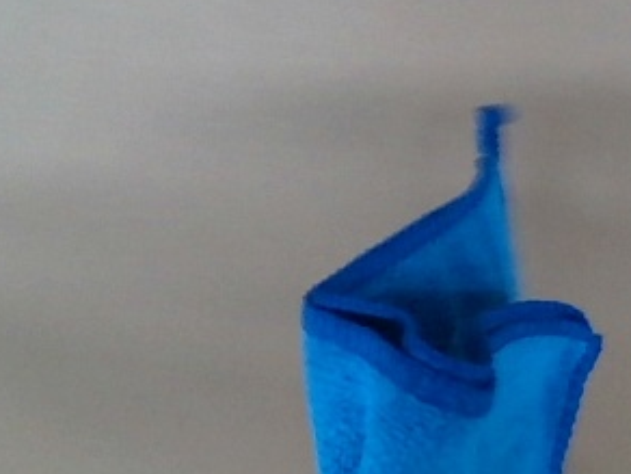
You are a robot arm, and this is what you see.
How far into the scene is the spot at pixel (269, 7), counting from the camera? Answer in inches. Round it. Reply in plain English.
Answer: The spot at pixel (269, 7) sits 18in from the camera.
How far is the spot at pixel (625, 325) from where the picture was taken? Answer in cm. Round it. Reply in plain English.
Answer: The depth of the spot at pixel (625, 325) is 38cm.
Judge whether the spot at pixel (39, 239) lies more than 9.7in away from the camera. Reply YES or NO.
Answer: YES
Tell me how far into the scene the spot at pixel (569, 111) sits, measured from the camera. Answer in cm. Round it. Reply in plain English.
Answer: The spot at pixel (569, 111) has a depth from the camera of 38cm.
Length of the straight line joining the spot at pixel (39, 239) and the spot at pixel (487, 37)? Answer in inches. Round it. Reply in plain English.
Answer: Between the spot at pixel (39, 239) and the spot at pixel (487, 37), the distance is 13in.
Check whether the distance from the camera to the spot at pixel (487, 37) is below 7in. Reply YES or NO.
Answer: NO
